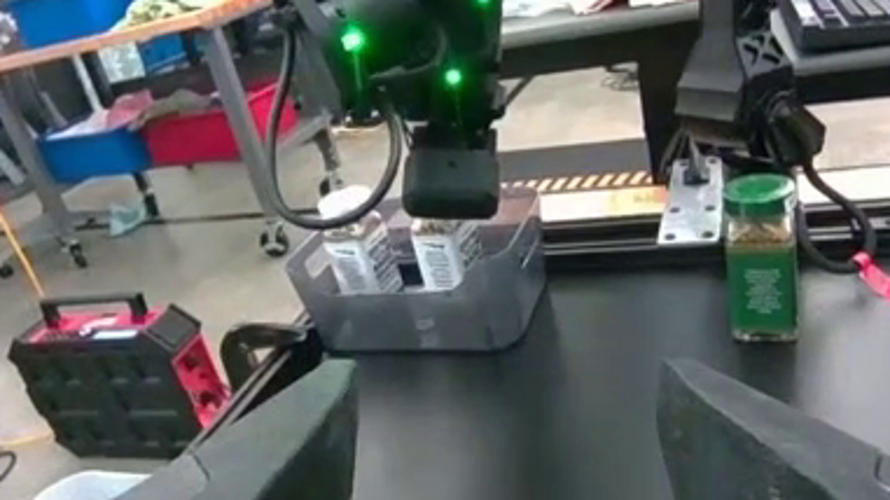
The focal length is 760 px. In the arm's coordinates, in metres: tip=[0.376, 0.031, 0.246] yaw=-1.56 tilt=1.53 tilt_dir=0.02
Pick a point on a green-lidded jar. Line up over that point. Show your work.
Green-lidded jar: at (758, 192)
Going straight down, the gripper lands: below the picture
Error right in the picture ≈ 0.172 m
Error up in the picture ≈ 0.368 m
Picture right, in the arm's axes = (cos(yaw), sin(yaw)) = (cos(-1.56), sin(-1.56)) = (0.011, -1.000)
Picture up, in the arm's axes = (-sin(yaw), cos(yaw)) = (1.000, 0.011)
Move = error right * picture right + error up * picture up = 0.172 * (0.011, -1.000) + 0.368 * (1.000, 0.011) = (0.370, -0.168) m
Goal = tip + move = (0.376, 0.031) + (0.370, -0.168) = (0.746, -0.137) m
Distance to move = sqrt(0.370^2 + (-0.168)^2) = 0.406 m
Already lined up (within 0.02 m)? 0.406 >= 0.02, so no
